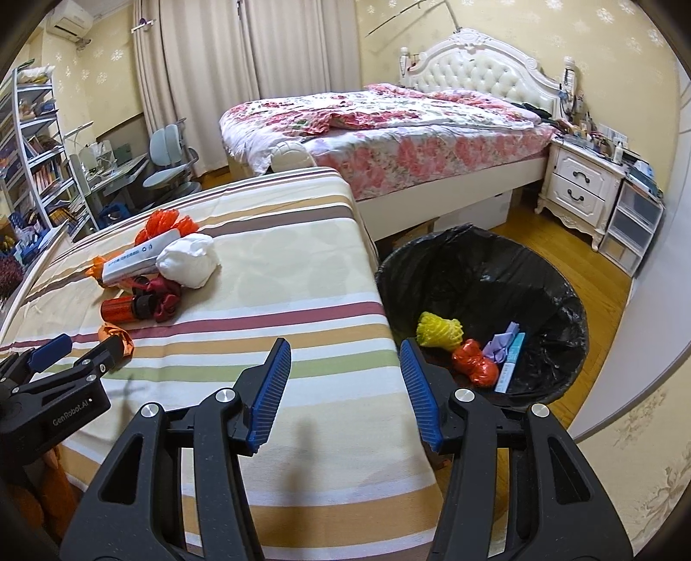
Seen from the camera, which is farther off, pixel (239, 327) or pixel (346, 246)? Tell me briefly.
Pixel (346, 246), I'd say.
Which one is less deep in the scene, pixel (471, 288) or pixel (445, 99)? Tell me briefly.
The closer one is pixel (471, 288).
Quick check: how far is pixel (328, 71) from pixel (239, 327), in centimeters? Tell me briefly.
Around 326.1 cm, point to point.
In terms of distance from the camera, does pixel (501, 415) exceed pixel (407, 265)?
nope
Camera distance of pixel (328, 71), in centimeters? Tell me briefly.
It's about 237.7 cm away.
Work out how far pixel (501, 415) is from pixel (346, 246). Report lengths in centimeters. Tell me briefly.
The distance is about 19.6 cm.
